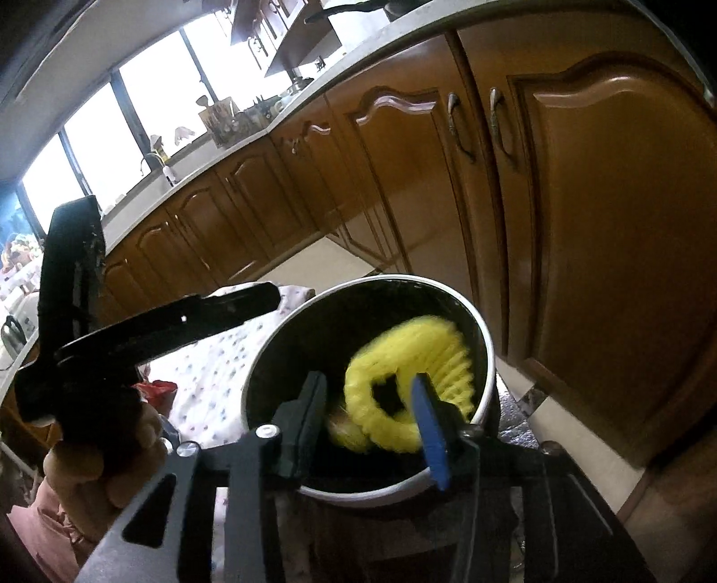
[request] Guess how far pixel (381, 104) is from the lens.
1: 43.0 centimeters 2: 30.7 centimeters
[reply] 1
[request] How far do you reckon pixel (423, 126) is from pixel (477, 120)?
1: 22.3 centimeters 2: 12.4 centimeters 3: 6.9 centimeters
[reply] 2
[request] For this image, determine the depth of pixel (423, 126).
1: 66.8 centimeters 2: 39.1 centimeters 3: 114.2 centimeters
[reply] 2
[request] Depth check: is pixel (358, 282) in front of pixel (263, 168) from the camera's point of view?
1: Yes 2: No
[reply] 1
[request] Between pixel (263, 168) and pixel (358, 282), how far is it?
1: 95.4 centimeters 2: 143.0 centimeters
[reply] 2
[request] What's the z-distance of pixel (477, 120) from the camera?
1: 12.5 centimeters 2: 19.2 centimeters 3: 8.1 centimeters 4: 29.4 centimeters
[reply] 4
